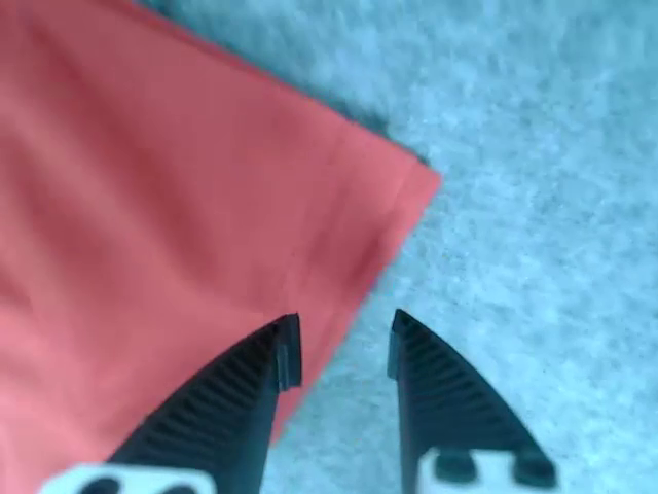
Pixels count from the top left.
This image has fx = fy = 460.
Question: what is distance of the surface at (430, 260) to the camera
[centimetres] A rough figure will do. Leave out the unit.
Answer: 13

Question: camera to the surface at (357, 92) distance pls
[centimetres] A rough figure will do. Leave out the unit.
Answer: 11

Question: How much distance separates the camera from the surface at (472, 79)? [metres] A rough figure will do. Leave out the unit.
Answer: 0.11

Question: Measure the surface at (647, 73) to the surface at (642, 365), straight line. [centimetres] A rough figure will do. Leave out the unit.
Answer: 9

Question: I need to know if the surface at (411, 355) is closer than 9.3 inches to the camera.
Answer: yes

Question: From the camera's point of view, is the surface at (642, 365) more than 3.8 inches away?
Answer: yes

